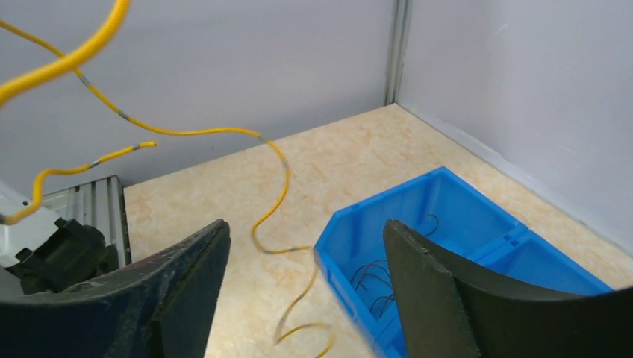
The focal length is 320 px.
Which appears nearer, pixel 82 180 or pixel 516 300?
pixel 516 300

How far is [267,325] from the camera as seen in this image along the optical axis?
0.441 m

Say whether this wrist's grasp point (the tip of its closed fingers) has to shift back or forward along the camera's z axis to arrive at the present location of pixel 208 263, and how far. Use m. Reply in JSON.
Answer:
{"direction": "back", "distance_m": 0.031}

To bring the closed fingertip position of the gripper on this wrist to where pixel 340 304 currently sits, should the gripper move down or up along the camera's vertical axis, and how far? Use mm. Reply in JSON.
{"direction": "down", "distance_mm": 156}

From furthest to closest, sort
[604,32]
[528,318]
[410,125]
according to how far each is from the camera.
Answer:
[410,125]
[604,32]
[528,318]

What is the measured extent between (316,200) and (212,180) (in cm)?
22.6

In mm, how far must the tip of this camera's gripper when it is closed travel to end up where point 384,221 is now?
364

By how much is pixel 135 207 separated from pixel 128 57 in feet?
0.917

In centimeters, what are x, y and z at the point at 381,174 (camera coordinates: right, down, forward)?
(13.3, -1.3, 67.2)

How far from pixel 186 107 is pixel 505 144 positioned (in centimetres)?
68.1

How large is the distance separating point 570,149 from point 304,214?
490mm

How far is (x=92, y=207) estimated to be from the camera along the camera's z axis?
620 millimetres

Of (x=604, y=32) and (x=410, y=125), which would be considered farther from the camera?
(x=410, y=125)

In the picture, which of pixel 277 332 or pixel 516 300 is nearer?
pixel 516 300

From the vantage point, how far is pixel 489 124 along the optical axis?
0.700m

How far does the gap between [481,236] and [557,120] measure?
0.286 metres

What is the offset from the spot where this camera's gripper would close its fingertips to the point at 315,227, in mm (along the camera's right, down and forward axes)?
(1, 61, 421)

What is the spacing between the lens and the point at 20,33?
0.492 metres

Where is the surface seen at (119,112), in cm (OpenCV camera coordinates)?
(-38.2, -13.2, 61.9)

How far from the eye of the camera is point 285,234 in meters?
0.560

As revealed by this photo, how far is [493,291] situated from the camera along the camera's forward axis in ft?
0.217

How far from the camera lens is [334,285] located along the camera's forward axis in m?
0.447

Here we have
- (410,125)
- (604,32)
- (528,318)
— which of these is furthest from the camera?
(410,125)

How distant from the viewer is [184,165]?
2.469 ft

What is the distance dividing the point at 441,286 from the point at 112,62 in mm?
674

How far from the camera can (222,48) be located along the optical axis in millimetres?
647

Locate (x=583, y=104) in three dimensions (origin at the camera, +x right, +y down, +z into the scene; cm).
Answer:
(44.1, -12.8, 52.7)
